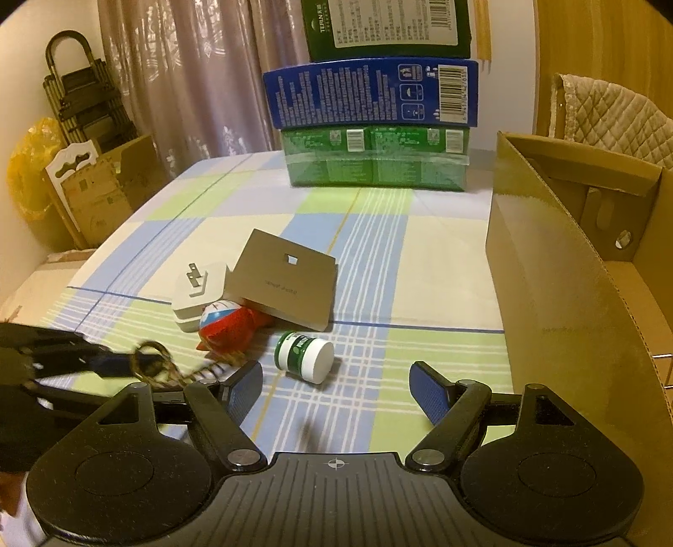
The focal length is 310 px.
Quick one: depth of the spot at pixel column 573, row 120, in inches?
14.9 in.
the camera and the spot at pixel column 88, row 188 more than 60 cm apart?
yes
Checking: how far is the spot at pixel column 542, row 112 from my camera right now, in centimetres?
That's 43.8 cm.
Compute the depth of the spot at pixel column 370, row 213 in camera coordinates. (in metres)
Roughly 0.384 m from the viewpoint.
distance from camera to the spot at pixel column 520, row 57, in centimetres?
45.7 cm.
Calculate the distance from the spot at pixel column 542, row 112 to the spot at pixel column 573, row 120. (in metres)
About 0.078 m, straight-line.
